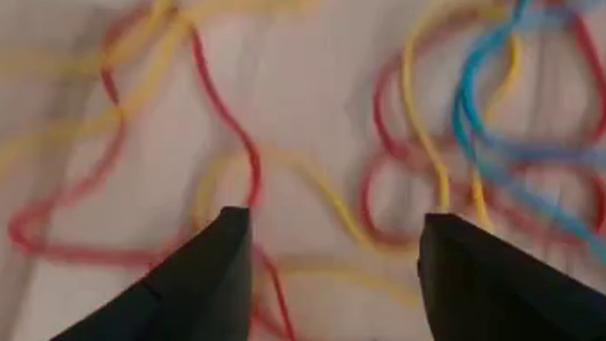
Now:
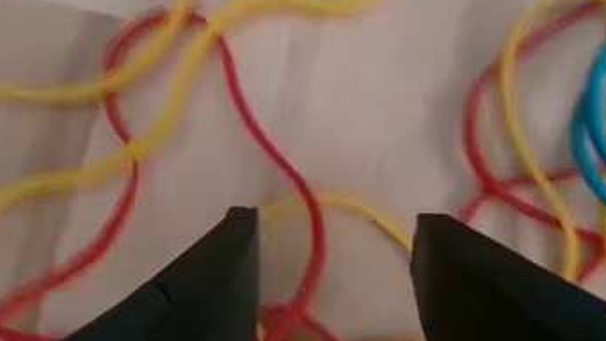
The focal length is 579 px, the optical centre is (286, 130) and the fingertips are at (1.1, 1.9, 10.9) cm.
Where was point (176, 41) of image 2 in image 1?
[159, 29]
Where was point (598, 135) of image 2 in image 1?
[469, 111]
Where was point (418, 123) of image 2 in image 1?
[339, 98]
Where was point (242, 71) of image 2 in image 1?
[208, 54]
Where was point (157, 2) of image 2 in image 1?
out of view
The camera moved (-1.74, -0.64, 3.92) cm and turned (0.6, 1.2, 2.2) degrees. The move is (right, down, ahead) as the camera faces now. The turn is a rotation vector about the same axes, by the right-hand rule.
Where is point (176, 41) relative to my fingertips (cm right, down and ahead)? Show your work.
Match in image 1: (159, 29)
Lens distortion: small
Corrected for the turn = (159, 29) rotated by (-0.6, -1.2, -2.2) degrees = (143, 40)
Parallax in x = 143 - 176 = -33 px
Pixels from centre = 143 - 286 = -143 px
Depth = (focal length * move right - pixels from centre * move ahead) / parallax = (579 * (-1.74) - (-143) * 3.92) / (-33) = (-1007.46 - (-560.56)) / (-33) = -446.9 / (-33) = 13.5 cm
Right of the camera = (x - centre x) * depth / focal length = (176 - 286) * 13.5 / 579 = -2.6 cm
Down from the camera = (y - centre y) * depth / focal length = (41 - 130) * 13.5 / 579 = -2.1 cm
From the fingertips = (right, down, depth) - fingertips = (-2.6, -2.1, 13.5) - (1.1, 1.9, 10.9) = (-3.7, -4.0, 2.6) cm
Between the fingers? no
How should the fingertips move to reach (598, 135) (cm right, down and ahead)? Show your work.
Match in image 1: (469, 111)
Lens distortion: small
Corrected for the turn = (469, 111) rotated by (-0.6, -1.2, -2.2) degrees = (455, 110)
Parallax in x = 455 - 598 = -143 px
Pixels from centre = 455 - 286 = 169 px
Depth = (focal length * move right - pixels from centre * move ahead) / parallax = (579 * (-1.74) - 169 * 3.92) / (-143) = (-1007.46 - 662.48) / (-143) = -1669.94 / (-143) = 11.7 cm
Right of the camera = (x - centre x) * depth / focal length = (598 - 286) * 11.7 / 579 = 6.3 cm
Down from the camera = (y - centre y) * depth / focal length = (135 - 130) * 11.7 / 579 = 0.1 cm
From the fingertips = (right, down, depth) - fingertips = (6.3, 0.1, 11.7) - (1.1, 1.9, 10.9) = (5.2, -1.8, 0.8) cm
Between the fingers? no
